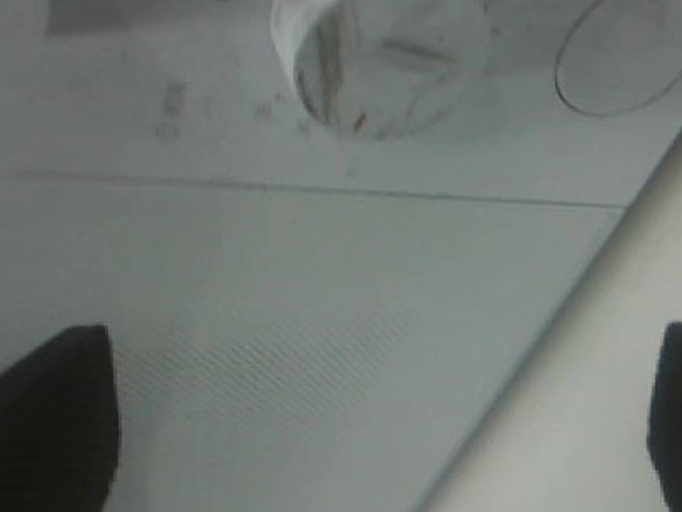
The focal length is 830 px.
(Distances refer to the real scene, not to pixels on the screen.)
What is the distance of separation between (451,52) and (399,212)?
0.060 meters

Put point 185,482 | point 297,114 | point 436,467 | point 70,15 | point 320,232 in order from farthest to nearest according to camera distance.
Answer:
point 436,467 > point 185,482 > point 320,232 > point 297,114 > point 70,15

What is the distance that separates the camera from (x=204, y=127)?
164 mm

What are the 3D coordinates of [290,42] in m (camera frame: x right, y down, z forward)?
(-0.009, -0.037, 0.141)

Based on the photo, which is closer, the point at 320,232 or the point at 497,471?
the point at 320,232

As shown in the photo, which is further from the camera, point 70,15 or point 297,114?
point 297,114

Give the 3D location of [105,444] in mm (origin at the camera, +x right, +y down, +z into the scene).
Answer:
(-33, 26, 123)

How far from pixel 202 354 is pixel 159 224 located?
0.164 feet

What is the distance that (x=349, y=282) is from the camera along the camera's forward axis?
0.698 feet

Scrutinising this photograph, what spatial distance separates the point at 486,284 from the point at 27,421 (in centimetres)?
15.1

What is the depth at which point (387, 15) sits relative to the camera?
13.6cm

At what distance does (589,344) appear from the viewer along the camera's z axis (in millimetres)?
259

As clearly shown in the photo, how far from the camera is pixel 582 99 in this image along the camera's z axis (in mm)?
184

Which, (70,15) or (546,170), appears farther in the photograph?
(546,170)

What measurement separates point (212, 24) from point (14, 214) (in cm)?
5.8

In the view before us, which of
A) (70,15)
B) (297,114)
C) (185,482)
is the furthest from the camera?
(185,482)

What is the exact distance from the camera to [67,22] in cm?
14.1

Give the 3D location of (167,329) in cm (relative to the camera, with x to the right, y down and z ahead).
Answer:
(-4.2, 1.8, 20.8)

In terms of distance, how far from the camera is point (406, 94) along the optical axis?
0.149m

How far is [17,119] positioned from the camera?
15.3 centimetres

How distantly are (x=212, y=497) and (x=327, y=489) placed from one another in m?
0.039

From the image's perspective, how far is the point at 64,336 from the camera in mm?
114

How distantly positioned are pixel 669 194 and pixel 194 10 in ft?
0.482
